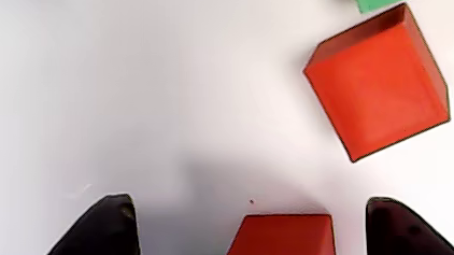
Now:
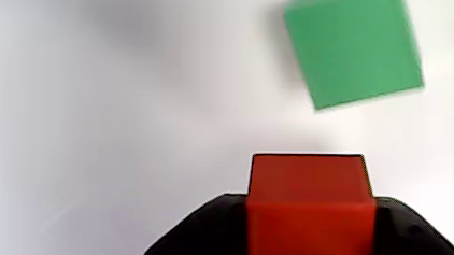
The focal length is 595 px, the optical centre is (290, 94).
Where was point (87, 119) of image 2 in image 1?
[121, 43]
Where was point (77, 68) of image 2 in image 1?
out of view
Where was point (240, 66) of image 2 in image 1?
out of view
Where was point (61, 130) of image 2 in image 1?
[93, 57]
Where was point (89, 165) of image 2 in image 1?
[123, 92]
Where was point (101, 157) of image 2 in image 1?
[135, 83]
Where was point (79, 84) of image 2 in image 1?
[112, 6]
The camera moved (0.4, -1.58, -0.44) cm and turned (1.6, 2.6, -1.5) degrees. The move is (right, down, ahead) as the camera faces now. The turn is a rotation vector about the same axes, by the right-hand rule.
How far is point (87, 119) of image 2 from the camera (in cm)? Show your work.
Same point in image 1: (121, 43)
Lens distortion: too large to triangulate
Estimated depth ≈ 13.8 cm
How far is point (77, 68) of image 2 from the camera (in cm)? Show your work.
Same point in image 1: out of view, so can't triangulate
Estimated depth ≈ 13.3 cm
